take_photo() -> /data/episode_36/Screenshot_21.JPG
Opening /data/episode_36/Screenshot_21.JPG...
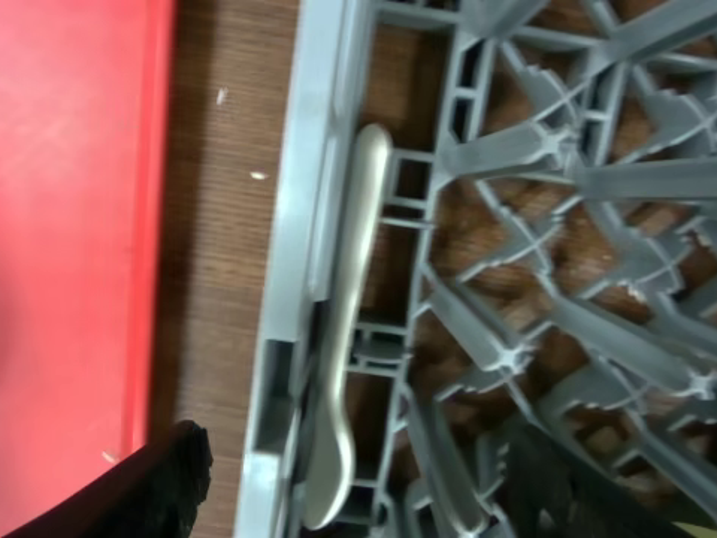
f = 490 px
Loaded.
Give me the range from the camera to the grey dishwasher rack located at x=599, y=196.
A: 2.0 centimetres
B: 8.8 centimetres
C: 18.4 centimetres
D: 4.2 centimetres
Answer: C
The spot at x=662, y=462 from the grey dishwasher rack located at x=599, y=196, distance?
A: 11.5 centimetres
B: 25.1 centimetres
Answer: A
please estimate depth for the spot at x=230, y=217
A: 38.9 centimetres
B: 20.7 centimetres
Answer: B
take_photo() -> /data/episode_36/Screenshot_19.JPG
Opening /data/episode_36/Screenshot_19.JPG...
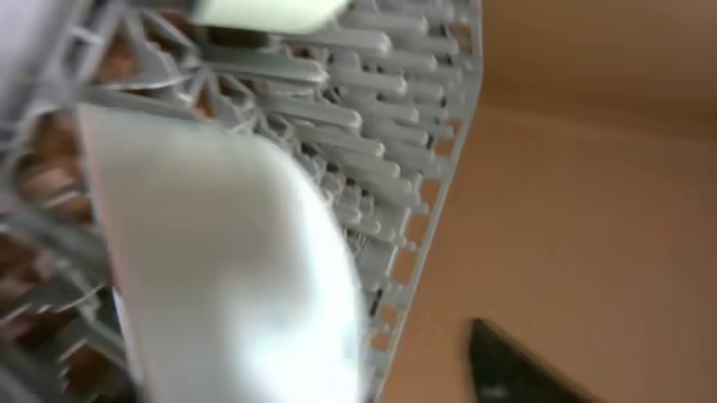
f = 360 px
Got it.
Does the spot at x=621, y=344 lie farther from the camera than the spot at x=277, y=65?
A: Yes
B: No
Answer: A
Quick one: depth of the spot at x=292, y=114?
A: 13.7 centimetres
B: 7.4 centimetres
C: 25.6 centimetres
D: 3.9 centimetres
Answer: C
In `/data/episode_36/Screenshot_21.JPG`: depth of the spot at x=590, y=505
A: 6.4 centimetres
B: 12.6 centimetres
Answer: A
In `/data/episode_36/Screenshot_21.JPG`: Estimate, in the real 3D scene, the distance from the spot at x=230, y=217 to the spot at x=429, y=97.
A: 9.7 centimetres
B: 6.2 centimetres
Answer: A
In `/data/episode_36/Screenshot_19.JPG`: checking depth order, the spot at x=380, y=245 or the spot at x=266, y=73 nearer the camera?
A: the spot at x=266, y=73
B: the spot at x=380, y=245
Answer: A
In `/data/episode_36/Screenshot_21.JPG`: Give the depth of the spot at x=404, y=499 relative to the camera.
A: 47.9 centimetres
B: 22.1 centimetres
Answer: B
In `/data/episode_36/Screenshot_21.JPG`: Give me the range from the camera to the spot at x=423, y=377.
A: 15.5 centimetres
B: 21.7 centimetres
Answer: B
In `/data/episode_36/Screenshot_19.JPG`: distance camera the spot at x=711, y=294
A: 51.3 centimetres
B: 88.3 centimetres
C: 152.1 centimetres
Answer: A
